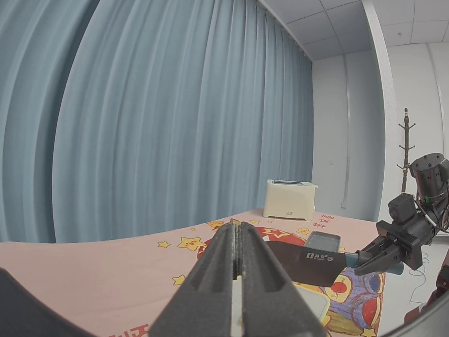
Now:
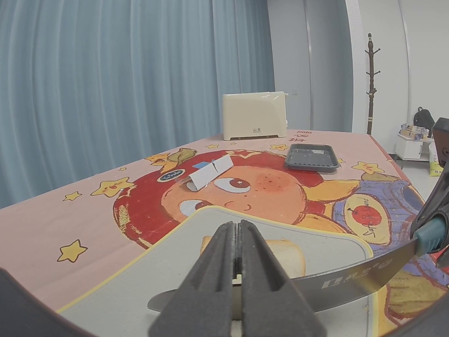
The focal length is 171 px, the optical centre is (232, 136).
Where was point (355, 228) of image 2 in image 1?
[328, 291]
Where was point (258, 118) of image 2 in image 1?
[292, 204]
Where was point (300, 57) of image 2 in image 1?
[340, 128]
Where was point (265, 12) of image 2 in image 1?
[309, 83]
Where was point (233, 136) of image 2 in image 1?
[270, 215]
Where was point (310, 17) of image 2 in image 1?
[351, 90]
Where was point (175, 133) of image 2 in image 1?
[219, 192]
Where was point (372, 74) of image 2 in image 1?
[407, 149]
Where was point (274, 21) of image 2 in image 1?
[317, 91]
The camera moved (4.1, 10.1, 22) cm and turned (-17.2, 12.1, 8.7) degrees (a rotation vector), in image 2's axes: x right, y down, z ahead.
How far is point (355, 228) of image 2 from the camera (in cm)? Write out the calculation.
Same point in image 1: (328, 291)
Lens distortion: too large to triangulate
Estimated depth ≈ 14.3 cm
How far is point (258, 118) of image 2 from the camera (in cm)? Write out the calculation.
Same point in image 1: (292, 204)
Lens distortion: too large to triangulate
Estimated depth ≈ 56.4 cm
